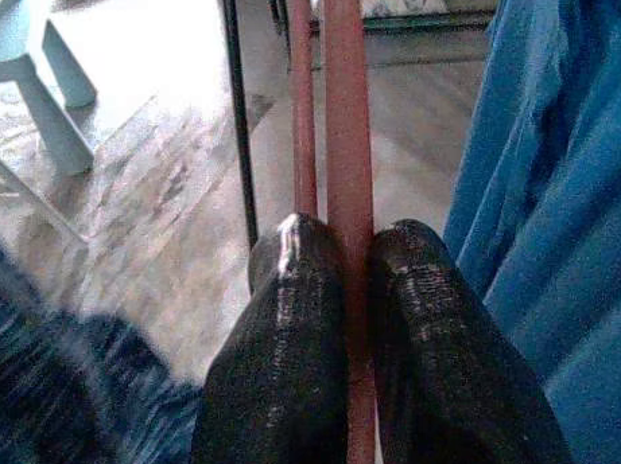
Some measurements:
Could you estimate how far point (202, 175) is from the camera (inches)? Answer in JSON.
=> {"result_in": 41.4}
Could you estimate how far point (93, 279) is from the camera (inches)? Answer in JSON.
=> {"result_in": 36.7}
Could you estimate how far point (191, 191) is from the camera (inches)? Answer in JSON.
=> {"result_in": 40.6}
